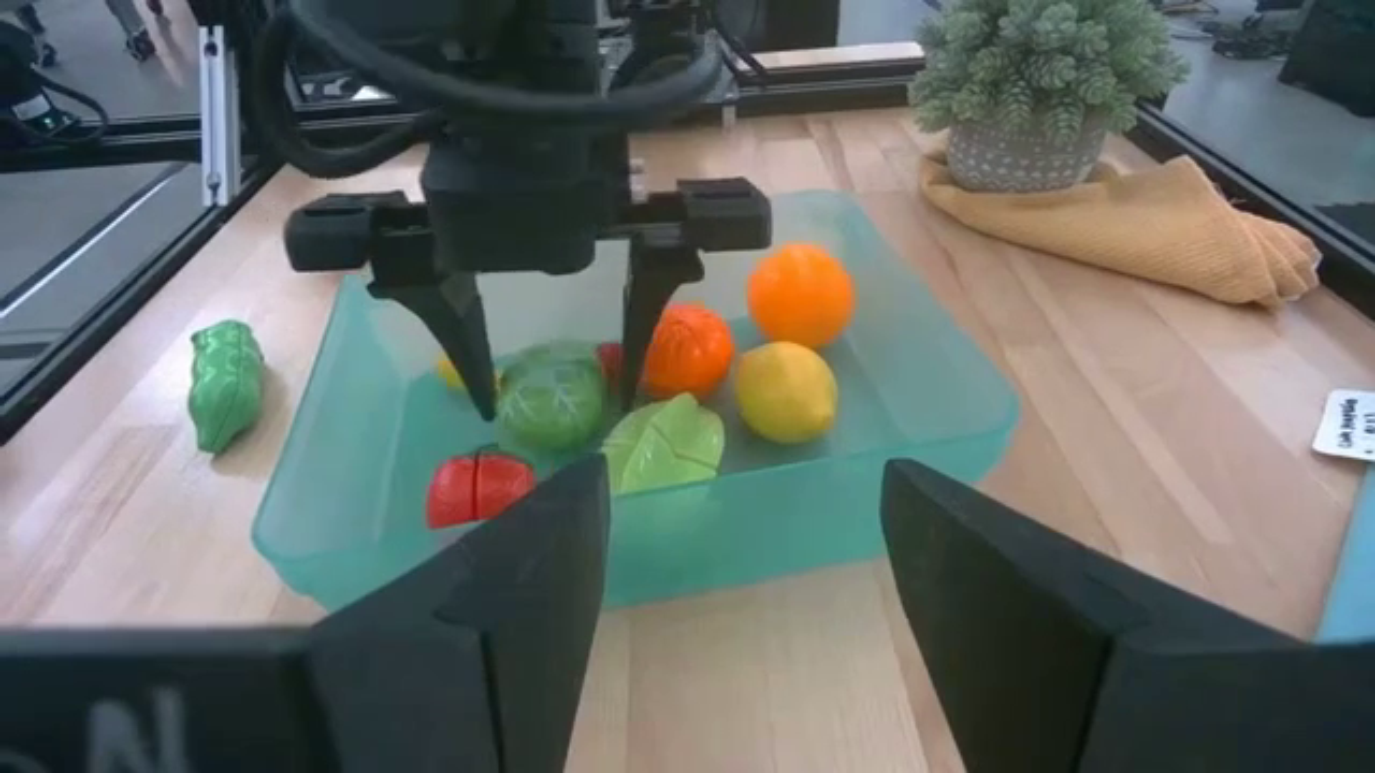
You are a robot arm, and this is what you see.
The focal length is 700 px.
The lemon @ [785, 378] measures 4.3 cm across.
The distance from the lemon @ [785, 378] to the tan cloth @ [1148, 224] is 26.4 cm.
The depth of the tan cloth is 39.8 cm.
